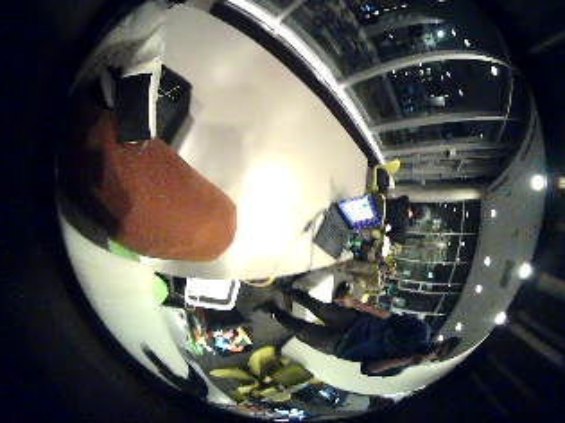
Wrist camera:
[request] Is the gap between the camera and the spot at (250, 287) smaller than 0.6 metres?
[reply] No
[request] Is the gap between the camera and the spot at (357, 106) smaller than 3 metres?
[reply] Yes
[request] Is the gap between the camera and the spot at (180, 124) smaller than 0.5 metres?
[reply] Yes
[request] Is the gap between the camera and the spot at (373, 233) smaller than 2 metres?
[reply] No
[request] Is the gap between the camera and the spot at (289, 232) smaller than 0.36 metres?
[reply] No
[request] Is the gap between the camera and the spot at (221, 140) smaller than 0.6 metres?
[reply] Yes
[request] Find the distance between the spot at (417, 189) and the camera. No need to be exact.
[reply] About 3.0 metres
